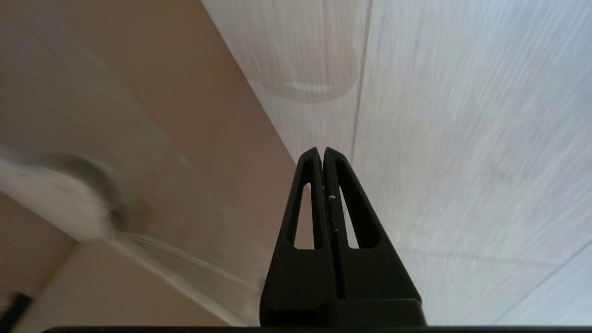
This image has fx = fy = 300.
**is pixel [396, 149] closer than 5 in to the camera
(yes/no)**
no

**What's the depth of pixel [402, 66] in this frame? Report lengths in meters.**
Its depth is about 0.168 m.

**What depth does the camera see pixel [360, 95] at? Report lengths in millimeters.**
Around 184 mm.

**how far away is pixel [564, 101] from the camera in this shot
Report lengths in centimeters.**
Somewhere near 16.6 cm.

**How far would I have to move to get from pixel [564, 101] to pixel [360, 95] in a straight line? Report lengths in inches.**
It's about 4.4 in.

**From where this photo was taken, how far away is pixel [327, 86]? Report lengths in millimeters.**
183 mm from the camera.

